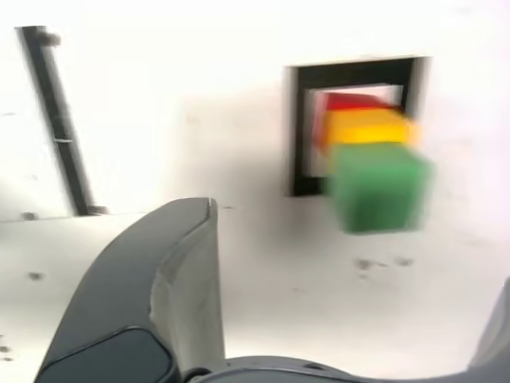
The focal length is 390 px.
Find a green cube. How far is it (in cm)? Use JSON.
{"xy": [378, 183], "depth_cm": 21.1}
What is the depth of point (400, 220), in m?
0.221
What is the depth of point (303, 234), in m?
0.360
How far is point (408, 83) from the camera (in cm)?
29.2
